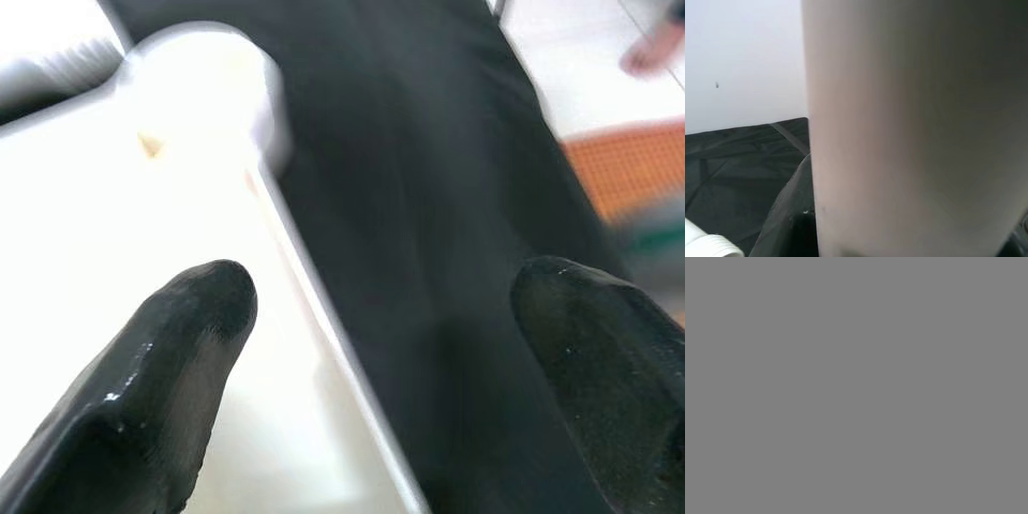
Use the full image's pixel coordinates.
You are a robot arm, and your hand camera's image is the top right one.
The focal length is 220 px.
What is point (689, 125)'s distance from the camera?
0.458m

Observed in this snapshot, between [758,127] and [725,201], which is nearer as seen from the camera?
[725,201]

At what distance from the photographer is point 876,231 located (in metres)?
0.061

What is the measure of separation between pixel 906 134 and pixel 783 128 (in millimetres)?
567

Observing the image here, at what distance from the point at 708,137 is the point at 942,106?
0.555m

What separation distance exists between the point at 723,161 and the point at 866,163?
1.596 ft

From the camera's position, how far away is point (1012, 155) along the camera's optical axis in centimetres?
5.1

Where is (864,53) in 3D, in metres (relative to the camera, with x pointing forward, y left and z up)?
(0.047, -0.002, 0.016)

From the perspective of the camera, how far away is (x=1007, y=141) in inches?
1.97

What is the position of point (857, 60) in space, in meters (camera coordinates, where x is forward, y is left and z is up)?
(0.049, 0.000, 0.015)

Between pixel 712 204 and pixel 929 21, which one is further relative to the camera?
pixel 712 204

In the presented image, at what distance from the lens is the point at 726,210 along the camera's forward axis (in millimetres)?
325

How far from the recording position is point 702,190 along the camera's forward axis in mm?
361

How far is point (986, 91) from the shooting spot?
0.150 feet

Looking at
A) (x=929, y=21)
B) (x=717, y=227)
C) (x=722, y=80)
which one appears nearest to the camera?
(x=929, y=21)

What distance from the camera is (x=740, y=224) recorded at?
304 mm

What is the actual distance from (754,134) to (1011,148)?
56.1cm
